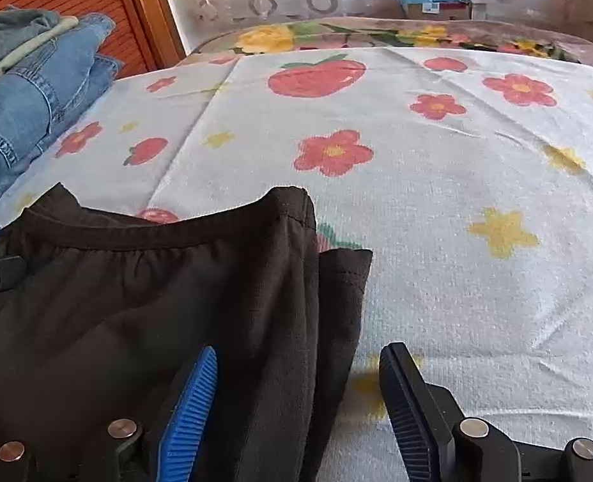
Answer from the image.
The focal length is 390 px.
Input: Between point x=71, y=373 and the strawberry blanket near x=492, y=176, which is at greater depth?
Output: the strawberry blanket near x=492, y=176
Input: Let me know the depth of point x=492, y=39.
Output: around 102.2 cm
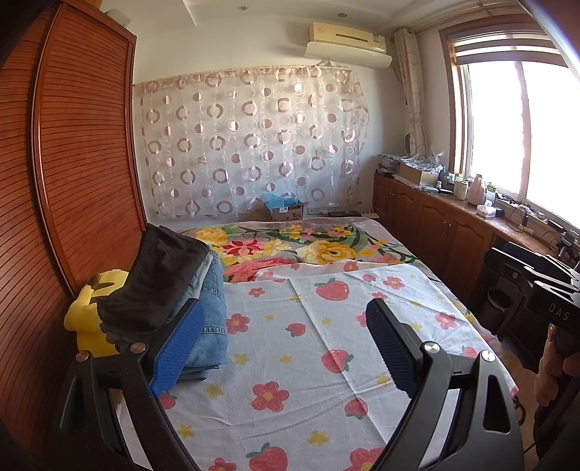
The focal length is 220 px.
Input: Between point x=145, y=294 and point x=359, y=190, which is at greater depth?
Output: point x=359, y=190
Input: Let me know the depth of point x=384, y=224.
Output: around 213.0 cm
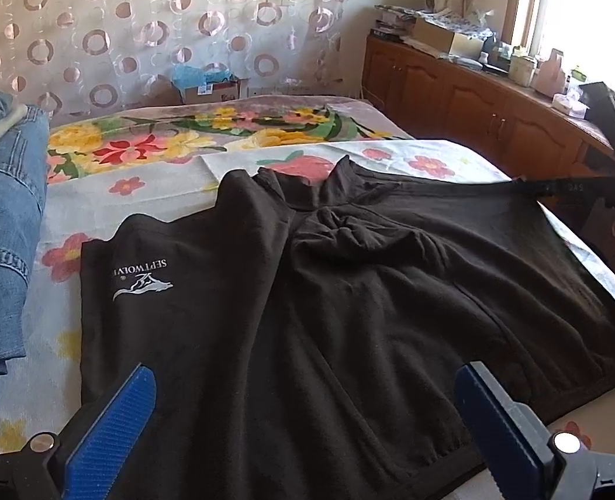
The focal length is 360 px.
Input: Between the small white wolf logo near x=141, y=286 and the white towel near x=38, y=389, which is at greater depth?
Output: the small white wolf logo
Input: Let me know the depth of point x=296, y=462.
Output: around 14.2 cm
